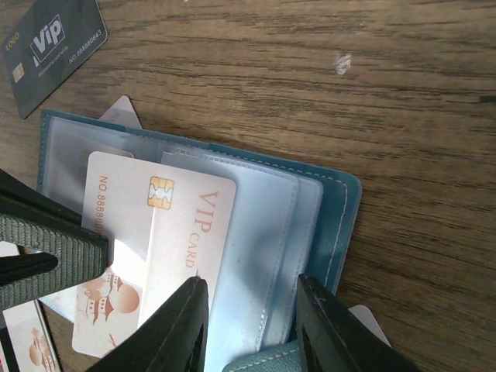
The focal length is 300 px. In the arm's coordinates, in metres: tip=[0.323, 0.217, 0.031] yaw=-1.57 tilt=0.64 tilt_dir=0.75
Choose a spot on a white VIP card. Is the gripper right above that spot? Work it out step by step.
White VIP card: at (164, 215)
Going straight down, the gripper lands at: (259, 289)
Gap right in the picture ≈ -0.034 m
Gap up in the picture ≈ 0.024 m
Picture right, in the arm's axes = (cos(yaw), sin(yaw)) = (cos(-1.57), sin(-1.57)) = (0.001, -1.000)
Picture up, in the arm's axes = (-sin(yaw), cos(yaw)) = (1.000, 0.001)
Move = gap right * picture right + gap up * picture up = -0.034 * (0.001, -1.000) + 0.024 * (1.000, 0.001) = (0.024, 0.034) m
Goal = tip + move = (0.323, 0.217) + (0.024, 0.034) = (0.347, 0.251) m
Length of the move = sqrt(0.024^2 + 0.034^2) = 0.042 m
Lined up (within 0.02 m)? 0.042 >= 0.02, so no
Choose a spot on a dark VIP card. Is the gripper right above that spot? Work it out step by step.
Dark VIP card: at (59, 32)
Going straight down, the gripper lands at: (259, 289)
Gap right in the picture ≈ -0.123 m
Gap up in the picture ≈ 0.118 m
Picture right, in the arm's axes = (cos(yaw), sin(yaw)) = (cos(-1.57), sin(-1.57)) = (0.001, -1.000)
Picture up, in the arm's axes = (-sin(yaw), cos(yaw)) = (1.000, 0.001)
Move = gap right * picture right + gap up * picture up = -0.123 * (0.001, -1.000) + 0.118 * (1.000, 0.001) = (0.118, 0.123) m
Goal = tip + move = (0.323, 0.217) + (0.118, 0.123) = (0.441, 0.340) m
Length of the move = sqrt(0.118^2 + 0.123^2) = 0.170 m
Lined up (within 0.02 m)? 0.170 >= 0.02, so no
